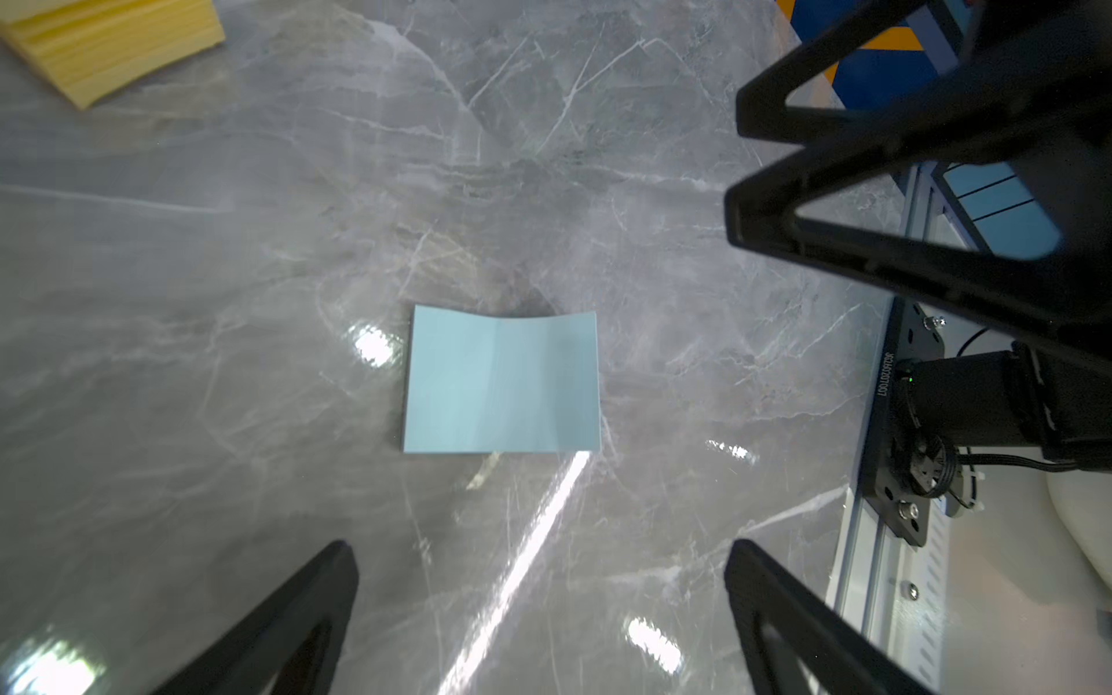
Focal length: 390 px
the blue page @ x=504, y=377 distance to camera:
0.16 m
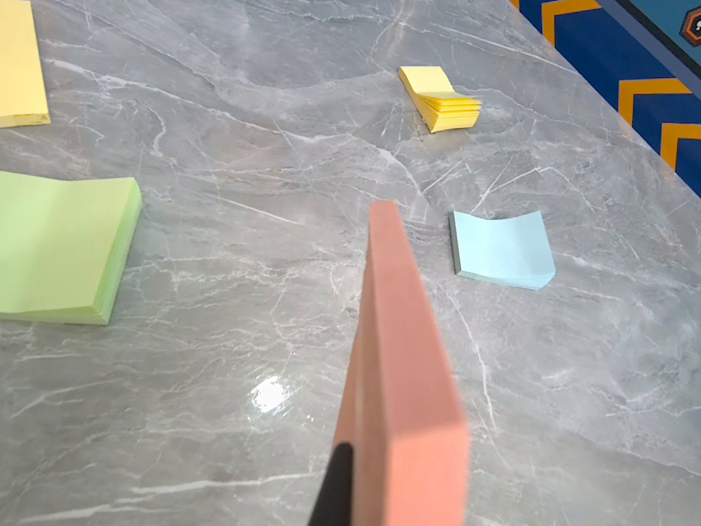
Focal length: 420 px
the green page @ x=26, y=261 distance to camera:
0.21 m
